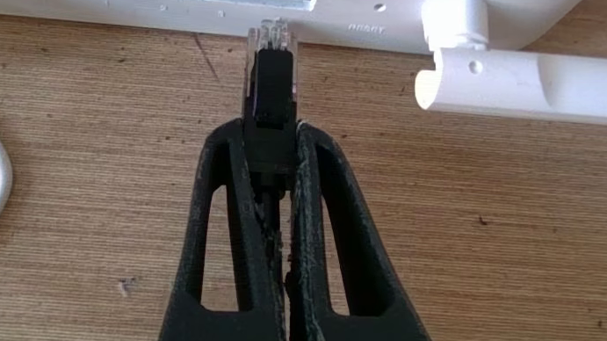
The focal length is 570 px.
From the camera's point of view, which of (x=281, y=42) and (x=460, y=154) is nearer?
(x=281, y=42)

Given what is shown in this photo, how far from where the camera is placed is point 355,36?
14.7 cm

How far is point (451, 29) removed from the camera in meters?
0.13

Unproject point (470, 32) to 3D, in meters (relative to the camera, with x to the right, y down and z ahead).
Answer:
(0.035, -0.030, 0.130)

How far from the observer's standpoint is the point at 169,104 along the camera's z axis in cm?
13.9

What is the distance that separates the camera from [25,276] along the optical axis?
0.12 meters

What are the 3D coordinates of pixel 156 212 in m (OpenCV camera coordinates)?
(-0.034, 0.010, 0.130)

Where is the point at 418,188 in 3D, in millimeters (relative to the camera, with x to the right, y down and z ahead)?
(27, 4, 145)

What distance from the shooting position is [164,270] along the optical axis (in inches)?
4.99

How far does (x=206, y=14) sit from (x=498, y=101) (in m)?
0.07

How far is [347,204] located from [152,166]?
0.05 meters

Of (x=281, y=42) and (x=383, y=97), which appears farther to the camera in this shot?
(x=383, y=97)

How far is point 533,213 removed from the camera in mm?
149

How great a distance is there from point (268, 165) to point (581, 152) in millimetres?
90

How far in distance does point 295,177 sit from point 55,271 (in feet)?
0.19

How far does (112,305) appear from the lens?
0.399ft

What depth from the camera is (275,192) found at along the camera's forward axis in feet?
0.36

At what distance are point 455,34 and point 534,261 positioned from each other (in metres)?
0.06

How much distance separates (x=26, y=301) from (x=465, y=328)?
9.9 cm

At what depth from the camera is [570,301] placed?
0.470 feet

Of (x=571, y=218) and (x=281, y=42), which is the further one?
(x=571, y=218)
